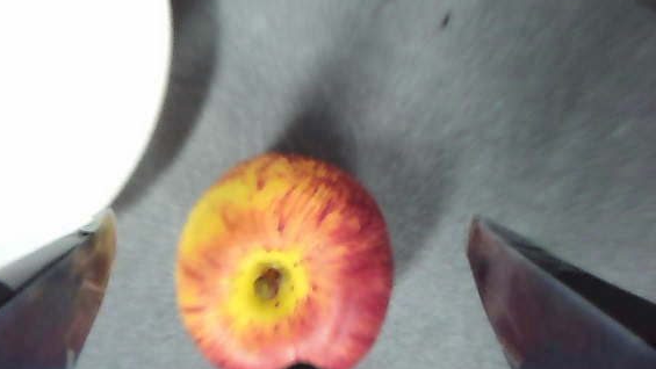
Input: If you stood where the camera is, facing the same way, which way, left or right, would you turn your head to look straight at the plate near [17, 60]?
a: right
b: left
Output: b
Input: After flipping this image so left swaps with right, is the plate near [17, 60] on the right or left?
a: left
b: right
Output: b
